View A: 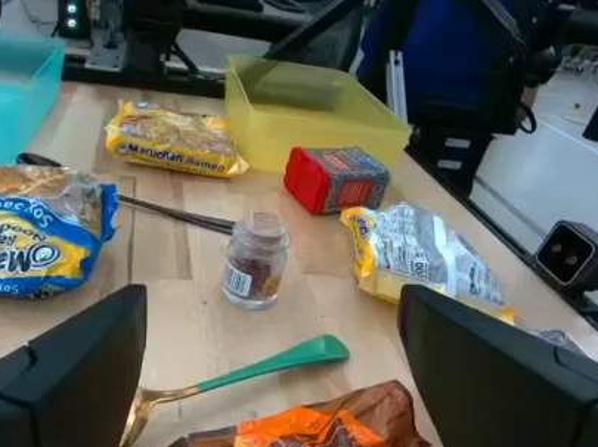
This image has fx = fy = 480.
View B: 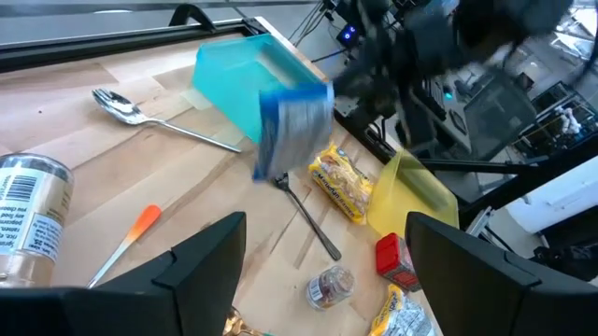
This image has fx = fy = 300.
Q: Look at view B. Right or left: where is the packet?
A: right
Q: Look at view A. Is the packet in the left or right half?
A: left
